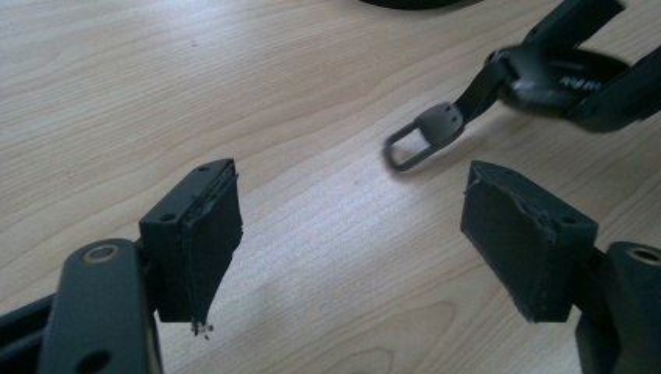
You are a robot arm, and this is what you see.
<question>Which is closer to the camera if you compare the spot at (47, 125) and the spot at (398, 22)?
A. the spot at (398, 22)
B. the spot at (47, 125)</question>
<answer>B</answer>
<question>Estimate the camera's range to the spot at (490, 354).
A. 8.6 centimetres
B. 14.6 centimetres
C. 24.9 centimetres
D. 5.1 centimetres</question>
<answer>B</answer>
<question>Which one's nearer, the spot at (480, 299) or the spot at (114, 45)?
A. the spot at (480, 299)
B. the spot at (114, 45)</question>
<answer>A</answer>
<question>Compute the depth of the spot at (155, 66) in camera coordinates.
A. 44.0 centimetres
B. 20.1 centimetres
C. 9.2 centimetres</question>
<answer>B</answer>
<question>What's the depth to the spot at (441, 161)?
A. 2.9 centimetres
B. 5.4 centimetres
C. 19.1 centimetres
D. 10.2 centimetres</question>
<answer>C</answer>
